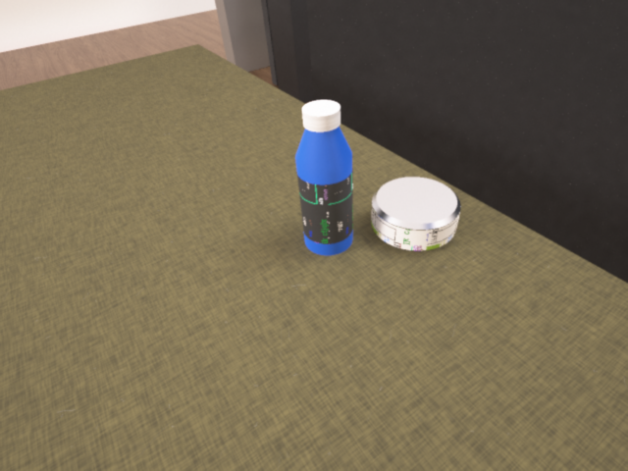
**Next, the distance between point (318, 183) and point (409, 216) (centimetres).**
approximately 9.6 cm

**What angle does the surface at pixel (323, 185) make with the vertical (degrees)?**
approximately 1 degree

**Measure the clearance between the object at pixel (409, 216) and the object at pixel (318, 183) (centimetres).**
approximately 2.2 cm

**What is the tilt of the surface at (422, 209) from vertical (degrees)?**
approximately 90 degrees

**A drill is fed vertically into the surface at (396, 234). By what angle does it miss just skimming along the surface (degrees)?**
approximately 0 degrees

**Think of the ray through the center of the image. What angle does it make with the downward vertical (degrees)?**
approximately 49 degrees

